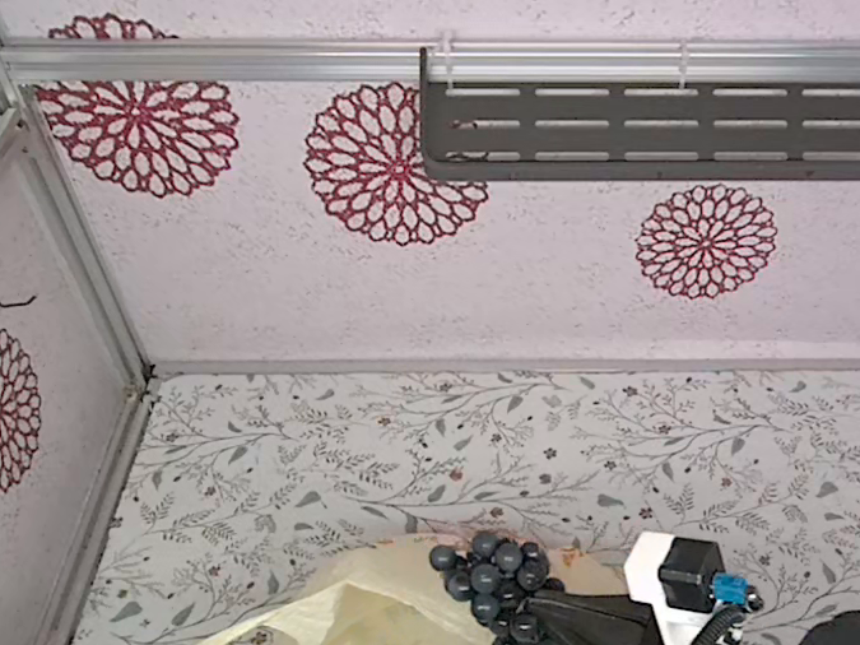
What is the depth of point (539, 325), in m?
1.24
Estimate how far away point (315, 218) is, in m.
1.10
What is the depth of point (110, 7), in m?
0.91
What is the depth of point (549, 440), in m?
1.16
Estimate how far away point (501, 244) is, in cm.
114.5
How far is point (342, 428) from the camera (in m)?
1.17
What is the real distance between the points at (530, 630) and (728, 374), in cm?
72.1
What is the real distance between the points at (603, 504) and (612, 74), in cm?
46.5
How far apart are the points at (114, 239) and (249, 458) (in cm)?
30.0
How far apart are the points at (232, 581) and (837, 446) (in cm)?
72.3
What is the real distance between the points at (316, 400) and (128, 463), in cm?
23.6
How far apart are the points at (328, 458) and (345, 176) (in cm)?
32.8
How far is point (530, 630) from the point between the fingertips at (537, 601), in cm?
2.2
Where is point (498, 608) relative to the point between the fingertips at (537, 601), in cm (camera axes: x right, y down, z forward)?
-2.4, 0.3, -1.5
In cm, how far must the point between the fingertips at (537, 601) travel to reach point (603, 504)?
50.3
